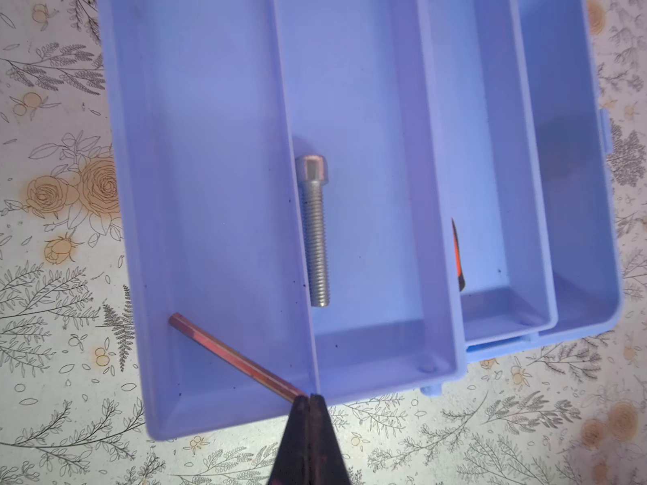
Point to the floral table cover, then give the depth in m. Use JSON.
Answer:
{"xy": [17, 251], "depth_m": 0.187}

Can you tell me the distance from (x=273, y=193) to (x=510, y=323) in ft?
0.512

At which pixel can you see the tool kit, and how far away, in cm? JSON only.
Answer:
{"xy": [206, 168], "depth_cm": 11.3}

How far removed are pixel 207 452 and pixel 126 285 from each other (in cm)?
13.9

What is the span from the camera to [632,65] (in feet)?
1.068

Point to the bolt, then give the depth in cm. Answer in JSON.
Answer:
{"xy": [316, 235], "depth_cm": 11.5}

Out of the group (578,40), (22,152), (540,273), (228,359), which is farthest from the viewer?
(578,40)

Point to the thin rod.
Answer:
(235, 357)

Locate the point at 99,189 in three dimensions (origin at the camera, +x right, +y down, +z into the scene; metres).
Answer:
(-0.174, -0.038, 0.202)

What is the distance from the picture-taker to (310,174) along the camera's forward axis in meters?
0.113

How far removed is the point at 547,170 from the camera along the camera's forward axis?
0.800 ft

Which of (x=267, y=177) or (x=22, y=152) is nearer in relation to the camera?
(x=267, y=177)

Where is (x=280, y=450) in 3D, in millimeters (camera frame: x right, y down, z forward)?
(-11, 50, 66)

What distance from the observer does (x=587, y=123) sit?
21.7 centimetres

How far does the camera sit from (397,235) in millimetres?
131

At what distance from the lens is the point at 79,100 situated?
204 millimetres

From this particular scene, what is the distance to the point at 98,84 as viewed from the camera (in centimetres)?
20.7

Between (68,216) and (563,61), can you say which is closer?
(68,216)

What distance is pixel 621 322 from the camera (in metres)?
0.300

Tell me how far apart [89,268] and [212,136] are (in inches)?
6.56

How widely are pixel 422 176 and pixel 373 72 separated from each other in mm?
53
